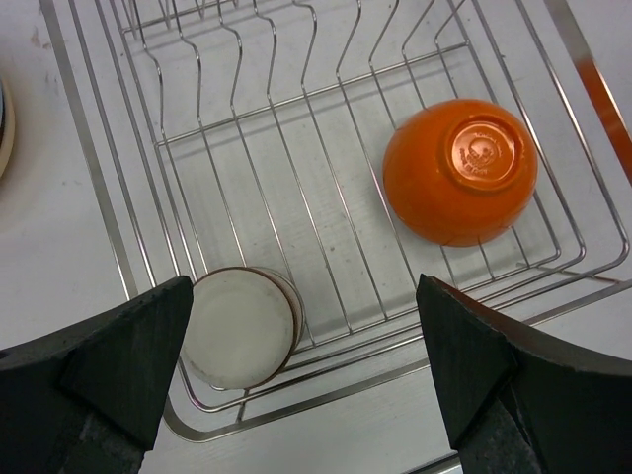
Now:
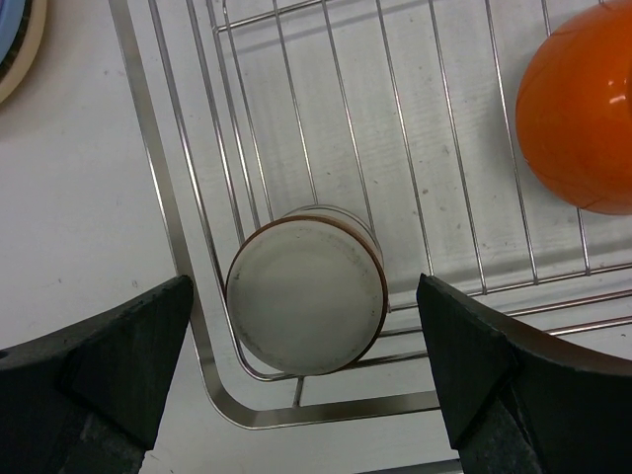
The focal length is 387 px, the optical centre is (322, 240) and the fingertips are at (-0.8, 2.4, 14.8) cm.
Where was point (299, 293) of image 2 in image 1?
[230, 323]
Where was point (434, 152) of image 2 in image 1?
[334, 218]
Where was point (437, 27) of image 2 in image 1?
[320, 131]
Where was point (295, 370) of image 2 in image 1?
[233, 387]
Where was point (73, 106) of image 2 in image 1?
[34, 211]
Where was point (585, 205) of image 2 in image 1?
[446, 242]
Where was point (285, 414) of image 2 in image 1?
[231, 427]
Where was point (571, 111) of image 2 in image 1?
[413, 179]
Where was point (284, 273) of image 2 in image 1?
[218, 309]
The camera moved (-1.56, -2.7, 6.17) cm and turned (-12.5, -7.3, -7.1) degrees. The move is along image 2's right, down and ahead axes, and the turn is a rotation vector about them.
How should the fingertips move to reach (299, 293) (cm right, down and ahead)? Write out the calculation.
Match in image 1: (230, 323)
Lens distortion: small
Corrected for the turn = (230, 323) rotated by (12.5, 7.3, 7.1) degrees = (278, 228)
Parallax in y = 228 - 293 = -65 px
Pixels from centre = 228 - 240 = -12 px
Depth = (focal length · move down - pixels from centre · move ahead) / parallax = (387 · (-2.7) - (-12) · 6.17) / (-65) = (-1044.9 - (-74.04)) / (-65) = -970.86 / (-65) = 14.9 cm
Right of the camera = (x - centre x) · depth / focal length = (299 - 322) · 14.9 / 387 = -0.9 cm
Down from the camera = (y - centre y) · depth / focal length = (293 - 240) · 14.9 / 387 = 2.0 cm
Offset = (right, down, depth) - fingertips = (-0.9, 2.0, 14.9) - (-0.8, 2.4, 14.8) = (-0.1, -0.4, 0.1) cm
If I closed now, would that point be between the fingertips? yes
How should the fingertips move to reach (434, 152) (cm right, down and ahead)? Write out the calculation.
Match in image 1: (334, 218)
Lens distortion: small
Corrected for the turn = (334, 218) rotated by (12.5, 7.3, 7.1) degrees = (393, 135)
Parallax in x = 393 - 434 = -41 px
Pixels from centre = 393 - 322 = 71 px
Depth = (focal length · move right - pixels from centre · move ahead) / parallax = (387 · (-1.56) - 71 · 6.17) / (-41) = (-603.72 - 438.07) / (-41) = -1041.79 / (-41) = 25.4 cm
Right of the camera = (x - centre x) · depth / focal length = (434 - 322) · 25.4 / 387 = 7.4 cm
Down from the camera = (y - centre y) · depth / focal length = (152 - 240) · 25.4 / 387 = -5.8 cm
Offset = (right, down, depth) - fingertips = (7.4, -5.8, 25.4) - (-0.8, 2.4, 14.8) = (8.2, -8.2, 10.6) cm
If I closed now, would that point be between the fingertips? no
